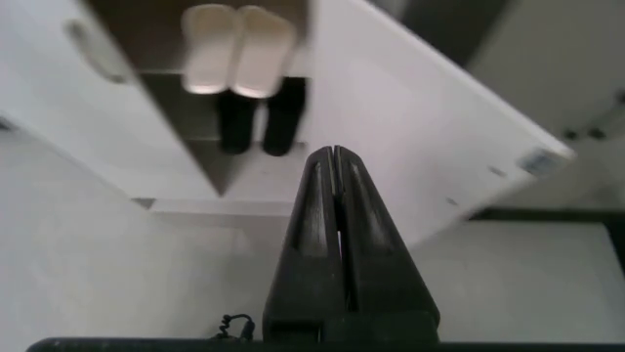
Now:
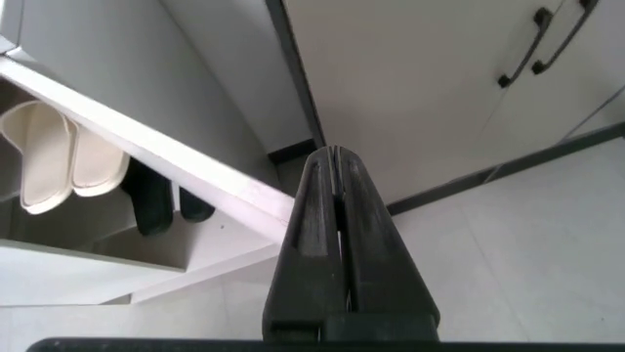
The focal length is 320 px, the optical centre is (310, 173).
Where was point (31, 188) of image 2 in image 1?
[194, 72]
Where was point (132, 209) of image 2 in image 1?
[216, 125]
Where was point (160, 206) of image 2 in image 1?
[244, 131]
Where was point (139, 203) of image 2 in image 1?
[228, 123]
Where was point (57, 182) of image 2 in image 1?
[217, 75]
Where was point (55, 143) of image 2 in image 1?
[222, 45]
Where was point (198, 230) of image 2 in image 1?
[248, 164]
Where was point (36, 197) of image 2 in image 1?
[198, 80]
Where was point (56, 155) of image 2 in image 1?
[218, 55]
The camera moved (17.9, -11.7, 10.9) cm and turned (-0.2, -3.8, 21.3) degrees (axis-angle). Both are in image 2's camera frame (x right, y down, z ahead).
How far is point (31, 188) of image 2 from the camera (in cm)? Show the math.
In image 1: (194, 72)
Lens distortion: small
Without the rotation = (194, 72) rotated by (0.2, 3.8, -21.3) degrees = (189, 117)
Parallax in x = 189 - 31 = 158 px
Pixels from centre = 189 - 310 = -121 px
Depth = (focal length * move right - pixels from centre * move ahead) / parallax = (320 * 17.9 - (-121) * 10.9) / 158 = (5728 - (-1318.9)) / 158 = 7046.9 / 158 = 44.6 cm
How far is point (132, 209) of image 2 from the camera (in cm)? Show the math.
In image 1: (216, 125)
Lens distortion: small
Without the rotation = (216, 125) rotated by (0.2, 3.8, -21.3) degrees = (227, 158)
Parallax in x = 227 - 132 = 95 px
Pixels from centre = 227 - 310 = -83 px
Depth = (focal length * move right - pixels from centre * move ahead) / parallax = (320 * 17.9 - (-83) * 10.9) / 95 = (5728 - (-904.7)) / 95 = 6632.7 / 95 = 69.8 cm
